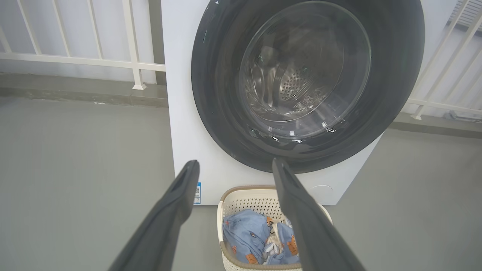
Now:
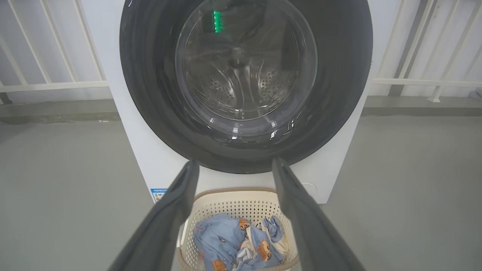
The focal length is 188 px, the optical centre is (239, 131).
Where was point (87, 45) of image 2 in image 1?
[91, 18]
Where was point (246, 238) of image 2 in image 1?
[271, 234]
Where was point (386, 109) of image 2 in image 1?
hidden
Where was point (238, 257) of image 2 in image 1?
[266, 252]
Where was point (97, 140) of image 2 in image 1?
[95, 123]
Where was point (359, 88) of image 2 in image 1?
[399, 106]
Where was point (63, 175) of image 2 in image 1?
[61, 159]
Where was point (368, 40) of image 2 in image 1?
[419, 67]
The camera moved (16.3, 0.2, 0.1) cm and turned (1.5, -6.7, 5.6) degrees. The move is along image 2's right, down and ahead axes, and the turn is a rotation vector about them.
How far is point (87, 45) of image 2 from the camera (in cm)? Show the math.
Match in image 1: (91, 18)
Lens distortion: too large to triangulate
Depth by eye ≈ 107.9 cm
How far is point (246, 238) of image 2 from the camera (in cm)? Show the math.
Match in image 1: (271, 234)
Lens distortion: small
Without the rotation = (271, 234) rotated by (-1.5, 6.7, -5.6) degrees = (306, 239)
Parallax in x = 306 − 246 = 60 px
Pixels from centre = 306 − 239 = 67 px
Depth = (focal length × move right − pixels from centre × move ahead) / parallax = (188 × 16.3 − 67 × 0.1) / 60 = (3064.4 − 6.7) / 60 = 3057.7 / 60 = 51.0 cm
